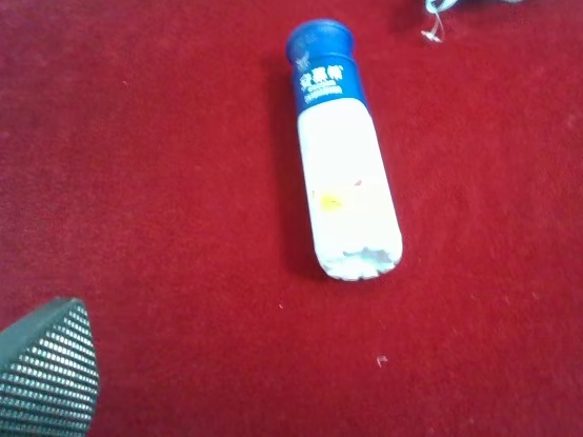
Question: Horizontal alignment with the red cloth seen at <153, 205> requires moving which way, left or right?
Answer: Left.

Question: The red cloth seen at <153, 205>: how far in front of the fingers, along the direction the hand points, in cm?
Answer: 27.3 centimetres.

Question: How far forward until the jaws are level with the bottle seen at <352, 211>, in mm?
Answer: 223 millimetres.

